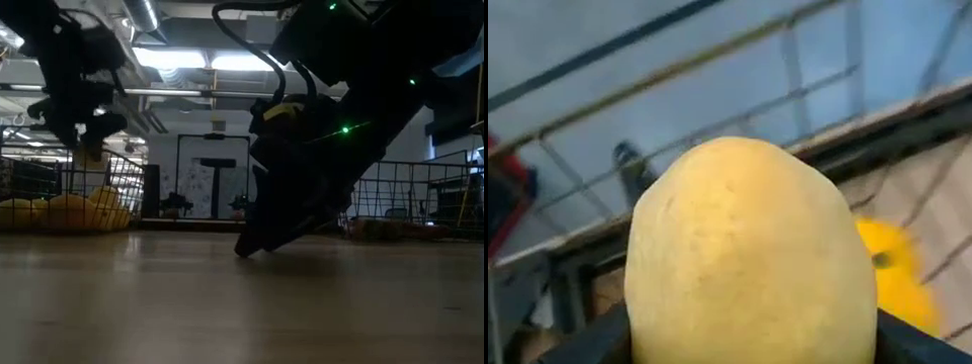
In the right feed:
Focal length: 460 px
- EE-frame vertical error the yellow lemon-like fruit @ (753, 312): Up: 0.015 meters
